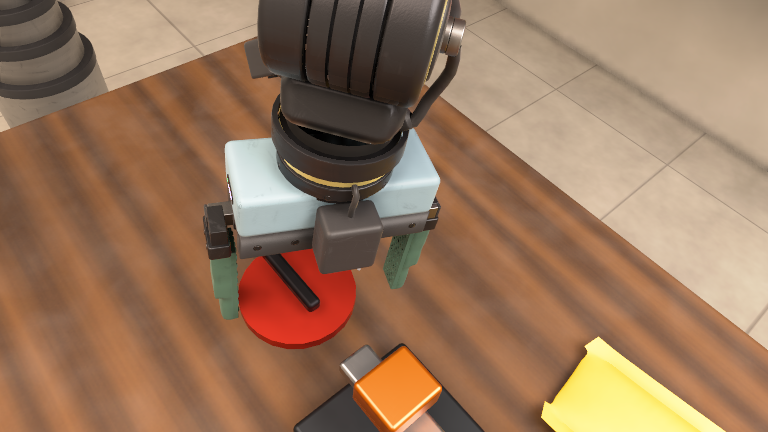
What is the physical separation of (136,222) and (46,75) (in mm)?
469

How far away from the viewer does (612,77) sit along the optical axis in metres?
1.992

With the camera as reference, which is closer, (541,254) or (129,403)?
(129,403)

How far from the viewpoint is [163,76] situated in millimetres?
601

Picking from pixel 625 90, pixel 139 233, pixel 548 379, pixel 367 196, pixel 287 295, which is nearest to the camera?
pixel 367 196

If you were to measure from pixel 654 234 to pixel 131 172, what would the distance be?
1.443 metres

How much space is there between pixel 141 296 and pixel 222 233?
18.0cm

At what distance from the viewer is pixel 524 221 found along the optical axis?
517mm

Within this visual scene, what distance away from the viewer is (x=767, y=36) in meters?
1.570

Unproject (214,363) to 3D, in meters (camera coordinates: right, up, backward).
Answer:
(-0.126, -0.110, -0.406)

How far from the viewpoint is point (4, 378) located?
0.387m

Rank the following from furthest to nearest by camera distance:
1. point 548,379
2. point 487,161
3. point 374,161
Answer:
point 487,161 → point 548,379 → point 374,161

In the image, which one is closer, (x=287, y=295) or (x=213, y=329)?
(x=287, y=295)

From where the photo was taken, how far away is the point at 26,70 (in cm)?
77.6

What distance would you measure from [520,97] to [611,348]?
1558 millimetres

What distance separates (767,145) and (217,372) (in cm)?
189.4

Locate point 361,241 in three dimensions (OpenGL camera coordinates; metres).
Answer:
(-0.012, -0.013, -0.285)

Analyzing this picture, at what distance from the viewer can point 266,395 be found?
1.296 ft

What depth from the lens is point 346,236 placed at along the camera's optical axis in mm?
277

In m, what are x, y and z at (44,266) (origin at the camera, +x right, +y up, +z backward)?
(-0.276, -0.041, -0.444)

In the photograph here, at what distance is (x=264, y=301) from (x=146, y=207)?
19.3cm

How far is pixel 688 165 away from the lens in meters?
1.735

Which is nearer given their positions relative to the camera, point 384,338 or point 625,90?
point 384,338
